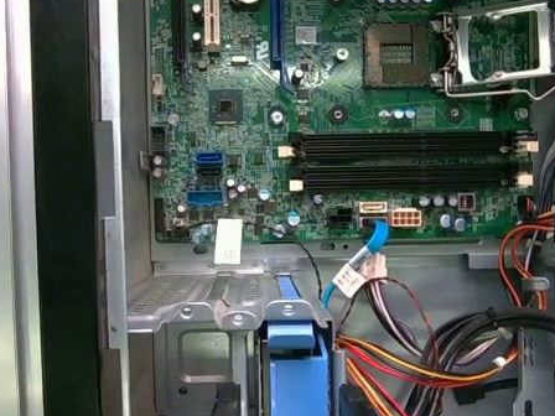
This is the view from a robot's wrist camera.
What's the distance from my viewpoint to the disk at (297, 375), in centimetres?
17.4 cm.
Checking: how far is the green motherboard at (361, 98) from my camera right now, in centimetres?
31.6 cm.
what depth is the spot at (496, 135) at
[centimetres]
31.3 cm.
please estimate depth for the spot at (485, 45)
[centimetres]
31.8 cm.
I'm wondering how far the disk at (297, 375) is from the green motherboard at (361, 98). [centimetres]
19.8 cm.
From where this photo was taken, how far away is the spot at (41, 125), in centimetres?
15.4 cm.
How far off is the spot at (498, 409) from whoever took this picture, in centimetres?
33.5 cm.
